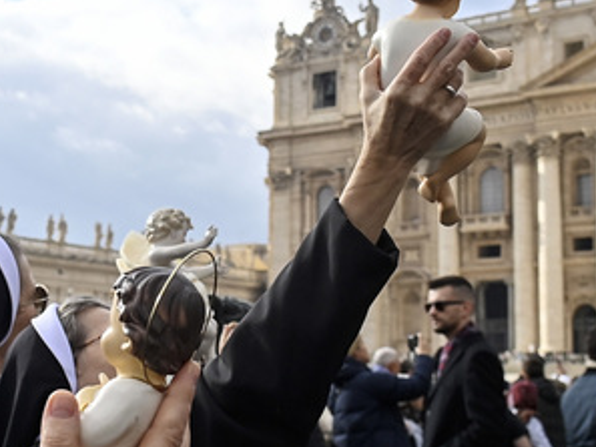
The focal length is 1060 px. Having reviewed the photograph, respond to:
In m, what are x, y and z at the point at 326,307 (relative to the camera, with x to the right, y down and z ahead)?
(0.05, 0.15, 1.97)

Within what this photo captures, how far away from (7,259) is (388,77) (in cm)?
154

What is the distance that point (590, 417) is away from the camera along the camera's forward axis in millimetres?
8184

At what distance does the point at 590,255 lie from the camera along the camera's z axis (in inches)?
1814

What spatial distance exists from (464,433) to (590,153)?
42.1 metres

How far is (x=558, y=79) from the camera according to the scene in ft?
154

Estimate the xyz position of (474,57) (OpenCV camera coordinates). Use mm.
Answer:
(270, -262, 1788)

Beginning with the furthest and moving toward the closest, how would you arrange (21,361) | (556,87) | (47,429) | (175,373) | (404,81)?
(556,87) → (21,361) → (404,81) → (175,373) → (47,429)

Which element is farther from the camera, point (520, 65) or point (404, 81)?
point (520, 65)

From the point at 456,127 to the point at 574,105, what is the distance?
46363 mm

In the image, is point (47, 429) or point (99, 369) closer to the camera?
point (47, 429)

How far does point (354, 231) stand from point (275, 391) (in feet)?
1.09

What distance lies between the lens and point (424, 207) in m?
49.9

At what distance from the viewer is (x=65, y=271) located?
151 ft

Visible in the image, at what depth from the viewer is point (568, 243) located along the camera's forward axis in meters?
46.7

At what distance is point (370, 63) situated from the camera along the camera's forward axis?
6.12 ft

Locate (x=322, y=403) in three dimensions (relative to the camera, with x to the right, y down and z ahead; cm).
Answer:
(4, 35, 206)

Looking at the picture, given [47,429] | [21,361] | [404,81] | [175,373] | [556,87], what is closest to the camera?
[47,429]

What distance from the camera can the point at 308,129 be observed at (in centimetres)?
5160

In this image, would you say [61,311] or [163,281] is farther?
[61,311]

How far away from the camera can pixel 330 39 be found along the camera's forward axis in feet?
173

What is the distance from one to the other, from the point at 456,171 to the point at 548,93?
151 feet

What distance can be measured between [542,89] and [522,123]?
1.70 meters
